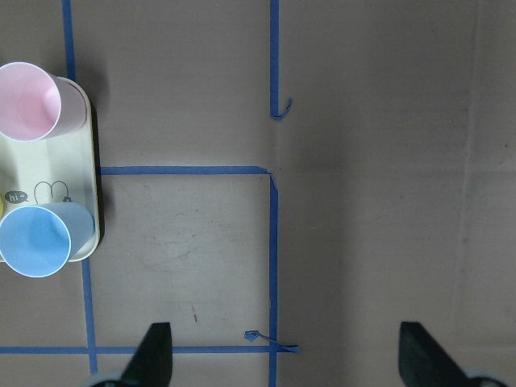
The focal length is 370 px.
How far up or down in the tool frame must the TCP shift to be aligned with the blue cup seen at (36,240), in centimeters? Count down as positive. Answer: 2.7
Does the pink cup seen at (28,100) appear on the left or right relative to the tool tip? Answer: left
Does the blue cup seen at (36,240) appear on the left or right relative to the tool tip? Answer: left
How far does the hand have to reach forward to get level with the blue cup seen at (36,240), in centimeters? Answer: 27.3
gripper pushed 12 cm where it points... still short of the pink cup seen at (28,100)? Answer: yep
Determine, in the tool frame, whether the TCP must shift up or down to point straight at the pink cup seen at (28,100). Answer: up
